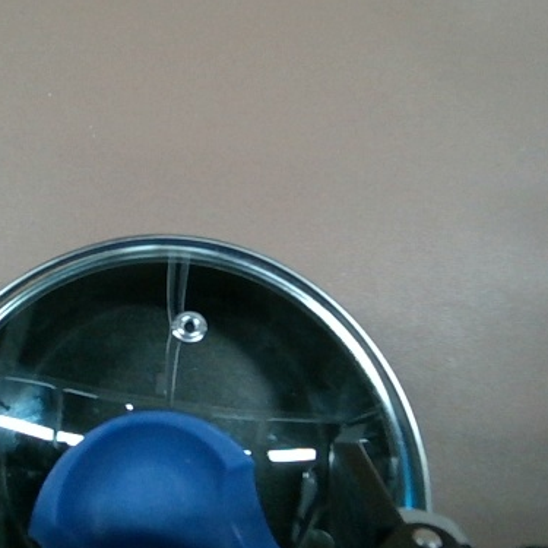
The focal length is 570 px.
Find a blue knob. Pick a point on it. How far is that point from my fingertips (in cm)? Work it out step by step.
Where the fingertips would meet: pixel (164, 474), depth ≈ 16.4 cm
Blue knob: pixel (148, 518), depth ≈ 13.4 cm
Forward = object depth - fingertip depth = 13.4 - 16.4 = -3.0 cm
Right of the fingertips ≈ -0.2 cm
Down from the fingertips ≈ -0.1 cm
Total distance = √(forward² + right² + down²) = √((-3.0)² + (-0.2)² + (-0.1)²) = 3.0 cm
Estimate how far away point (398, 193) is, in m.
0.29
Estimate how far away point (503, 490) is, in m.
0.27
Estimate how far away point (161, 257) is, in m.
0.20
